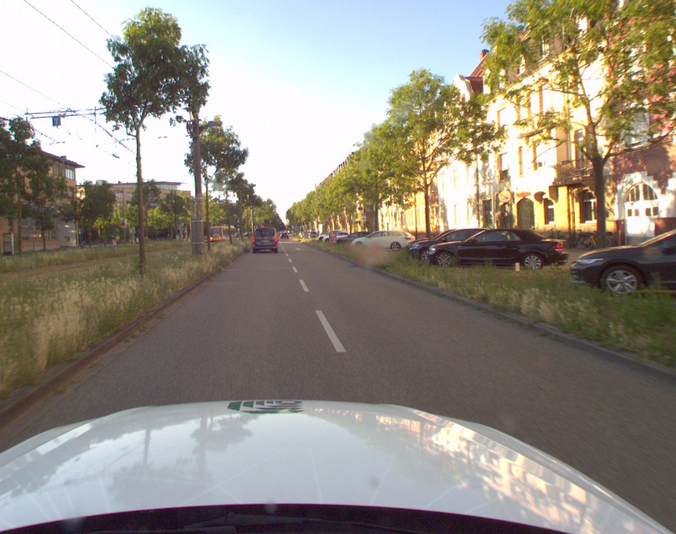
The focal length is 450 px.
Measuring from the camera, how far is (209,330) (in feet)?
22.9

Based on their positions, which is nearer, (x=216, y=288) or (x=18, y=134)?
(x=216, y=288)

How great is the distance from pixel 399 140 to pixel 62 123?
1570 cm

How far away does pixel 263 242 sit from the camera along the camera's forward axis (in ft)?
105

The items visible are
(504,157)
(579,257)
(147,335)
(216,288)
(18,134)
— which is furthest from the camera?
(504,157)

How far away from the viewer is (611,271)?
9.93 metres

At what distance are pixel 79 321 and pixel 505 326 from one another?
6.35 meters

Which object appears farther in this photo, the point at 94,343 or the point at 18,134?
the point at 18,134

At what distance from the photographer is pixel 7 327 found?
4.76 meters

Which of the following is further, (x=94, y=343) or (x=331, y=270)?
(x=331, y=270)

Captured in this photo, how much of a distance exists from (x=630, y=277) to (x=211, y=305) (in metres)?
8.13

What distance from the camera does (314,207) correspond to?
77.6m

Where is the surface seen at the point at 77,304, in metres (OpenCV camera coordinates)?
(-3.90, 0.58, 6.28)

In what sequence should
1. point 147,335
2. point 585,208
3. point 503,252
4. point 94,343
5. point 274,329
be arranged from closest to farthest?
point 94,343
point 147,335
point 274,329
point 503,252
point 585,208

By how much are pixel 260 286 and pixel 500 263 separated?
7955 millimetres

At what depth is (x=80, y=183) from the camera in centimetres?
5865

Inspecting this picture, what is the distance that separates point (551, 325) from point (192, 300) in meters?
6.82

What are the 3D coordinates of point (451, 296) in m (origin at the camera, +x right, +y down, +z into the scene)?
(2.36, 0.62, 10.74)

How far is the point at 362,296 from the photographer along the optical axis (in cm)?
1092

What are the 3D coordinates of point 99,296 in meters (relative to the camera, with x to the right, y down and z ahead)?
(-3.80, 0.49, 6.73)

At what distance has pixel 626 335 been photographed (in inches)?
245

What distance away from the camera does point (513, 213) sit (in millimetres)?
34898

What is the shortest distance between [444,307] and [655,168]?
18603mm
